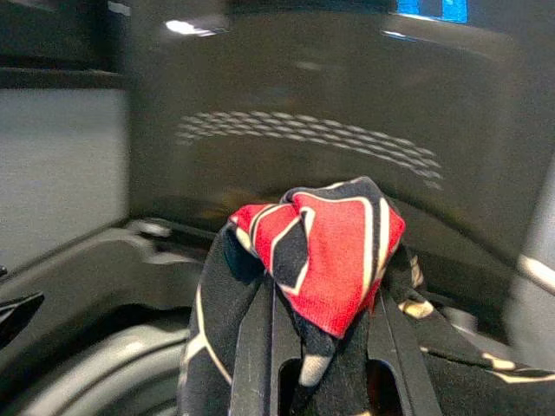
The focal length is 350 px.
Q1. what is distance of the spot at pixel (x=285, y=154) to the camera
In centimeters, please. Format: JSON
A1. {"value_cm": 32.9}

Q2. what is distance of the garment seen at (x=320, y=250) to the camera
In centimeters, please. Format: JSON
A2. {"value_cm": 7.5}

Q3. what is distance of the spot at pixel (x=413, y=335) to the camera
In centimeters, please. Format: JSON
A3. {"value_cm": 7.5}

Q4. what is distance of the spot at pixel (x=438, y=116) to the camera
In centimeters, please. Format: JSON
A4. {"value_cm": 26.7}

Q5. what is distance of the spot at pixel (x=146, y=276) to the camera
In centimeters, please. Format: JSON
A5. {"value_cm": 37.5}

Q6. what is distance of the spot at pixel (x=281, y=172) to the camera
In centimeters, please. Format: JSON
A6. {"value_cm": 33.5}

